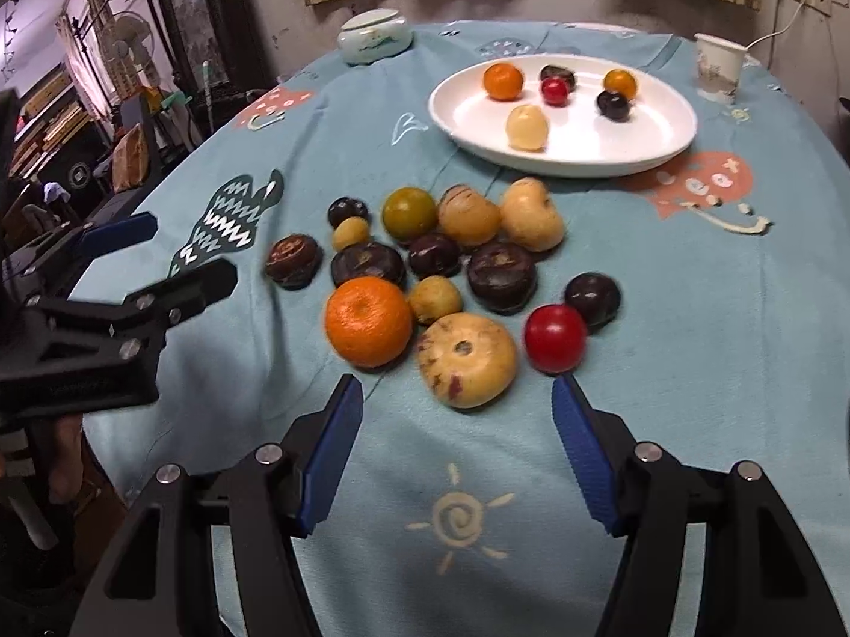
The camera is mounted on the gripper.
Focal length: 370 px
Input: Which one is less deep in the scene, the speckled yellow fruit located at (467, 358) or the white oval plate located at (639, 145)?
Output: the speckled yellow fruit
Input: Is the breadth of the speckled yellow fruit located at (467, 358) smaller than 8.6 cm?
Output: yes
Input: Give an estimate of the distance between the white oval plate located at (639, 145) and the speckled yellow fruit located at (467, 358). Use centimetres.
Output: 25.4 cm
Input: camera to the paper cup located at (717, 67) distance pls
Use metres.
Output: 0.307 m
